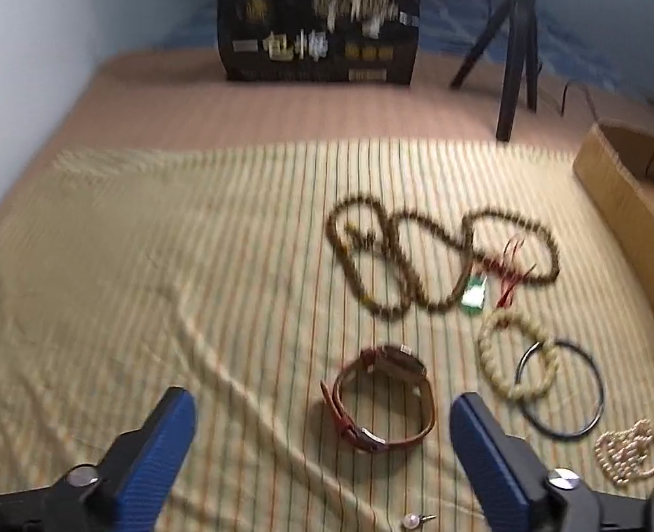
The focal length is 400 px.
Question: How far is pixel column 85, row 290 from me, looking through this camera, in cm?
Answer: 26.0 cm, roughly.

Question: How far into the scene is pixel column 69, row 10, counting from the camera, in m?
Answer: The camera is 0.388 m from pixel column 69, row 10.

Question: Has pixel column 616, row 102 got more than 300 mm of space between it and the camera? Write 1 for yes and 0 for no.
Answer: 1

